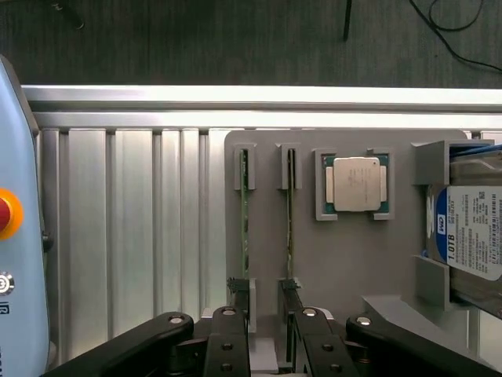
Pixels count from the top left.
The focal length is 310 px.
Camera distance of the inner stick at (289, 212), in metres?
0.24
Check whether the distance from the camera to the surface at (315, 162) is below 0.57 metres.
yes
